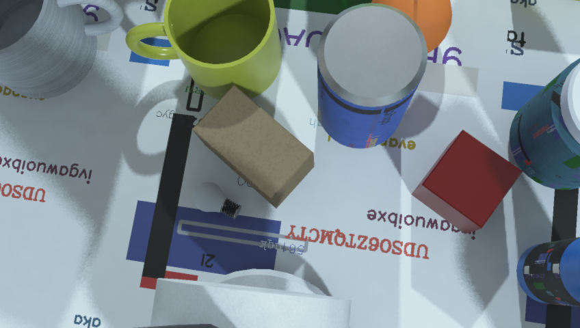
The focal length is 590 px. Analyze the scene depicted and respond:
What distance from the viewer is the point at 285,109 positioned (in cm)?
47.6

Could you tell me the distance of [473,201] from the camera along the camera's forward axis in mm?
405

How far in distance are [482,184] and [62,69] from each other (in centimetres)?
32.3

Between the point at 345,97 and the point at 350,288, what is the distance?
0.537 ft

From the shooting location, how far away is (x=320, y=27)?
0.488m

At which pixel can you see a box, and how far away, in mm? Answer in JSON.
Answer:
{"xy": [255, 146], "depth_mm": 418}

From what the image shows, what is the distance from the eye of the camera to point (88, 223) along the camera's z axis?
18.35 inches

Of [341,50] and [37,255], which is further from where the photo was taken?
[37,255]

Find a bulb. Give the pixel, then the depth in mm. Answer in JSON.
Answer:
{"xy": [214, 200], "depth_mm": 444}

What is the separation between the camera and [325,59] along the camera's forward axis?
1.161 ft

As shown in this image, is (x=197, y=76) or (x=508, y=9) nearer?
(x=197, y=76)

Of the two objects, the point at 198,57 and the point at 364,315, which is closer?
the point at 364,315

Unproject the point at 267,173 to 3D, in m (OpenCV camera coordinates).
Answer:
(-0.015, 0.007, 0.413)

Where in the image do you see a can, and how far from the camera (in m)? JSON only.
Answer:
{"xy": [368, 73], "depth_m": 0.351}

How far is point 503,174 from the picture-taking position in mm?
408

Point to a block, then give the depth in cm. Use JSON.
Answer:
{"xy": [466, 183], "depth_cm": 40.8}

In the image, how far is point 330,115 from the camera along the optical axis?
0.408m

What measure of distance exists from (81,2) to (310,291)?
0.260m

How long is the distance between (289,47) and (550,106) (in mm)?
208

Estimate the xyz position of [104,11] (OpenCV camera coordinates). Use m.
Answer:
(-0.156, -0.128, 0.501)

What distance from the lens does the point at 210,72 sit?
412mm
